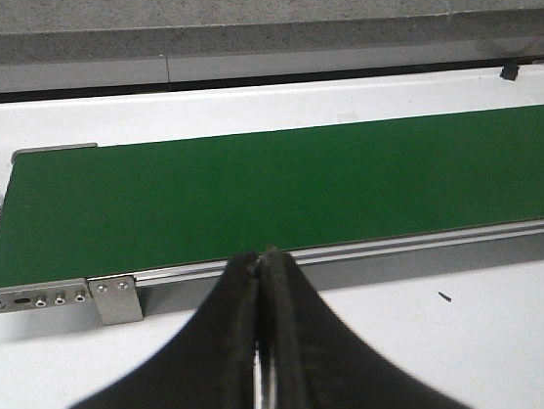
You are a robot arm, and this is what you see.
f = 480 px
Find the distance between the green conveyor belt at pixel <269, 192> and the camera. ~44.1cm.
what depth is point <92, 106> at ~61.2cm.
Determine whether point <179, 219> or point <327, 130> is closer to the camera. Point <179, 219>.
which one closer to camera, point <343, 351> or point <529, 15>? Point <343, 351>.
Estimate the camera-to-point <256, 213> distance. ~42.4cm.
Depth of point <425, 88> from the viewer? ~67.3cm.
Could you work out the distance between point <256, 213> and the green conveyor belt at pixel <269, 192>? ~2.8cm.
